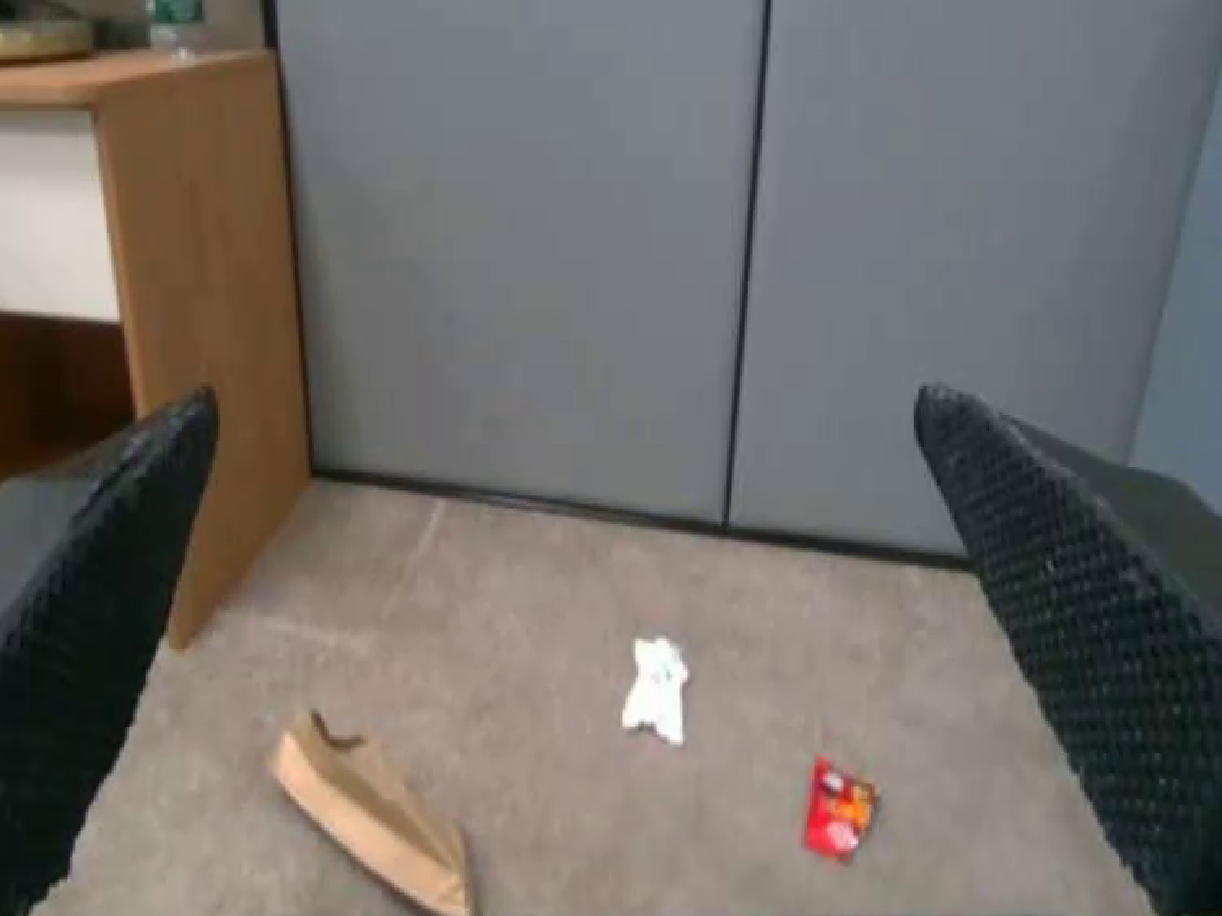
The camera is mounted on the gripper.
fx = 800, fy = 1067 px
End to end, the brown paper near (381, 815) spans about 20.5 centimetres.
